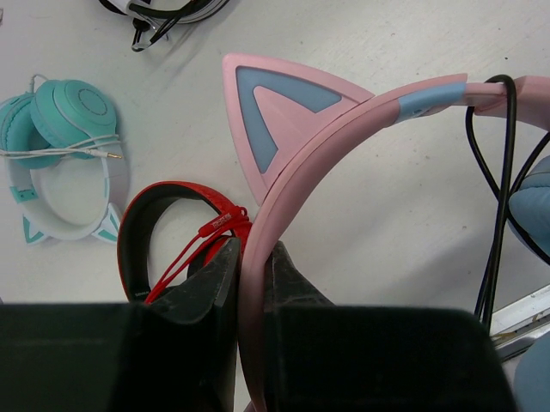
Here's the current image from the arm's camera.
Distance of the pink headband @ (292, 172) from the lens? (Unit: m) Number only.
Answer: 0.114
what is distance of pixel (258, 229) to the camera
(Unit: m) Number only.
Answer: 0.115
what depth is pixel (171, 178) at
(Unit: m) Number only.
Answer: 0.383
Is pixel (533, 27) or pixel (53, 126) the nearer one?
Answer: pixel (533, 27)
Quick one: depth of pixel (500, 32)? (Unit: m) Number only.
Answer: 0.263
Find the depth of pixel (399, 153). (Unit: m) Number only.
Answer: 0.295
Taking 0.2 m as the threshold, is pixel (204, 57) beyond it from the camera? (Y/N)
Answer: Y
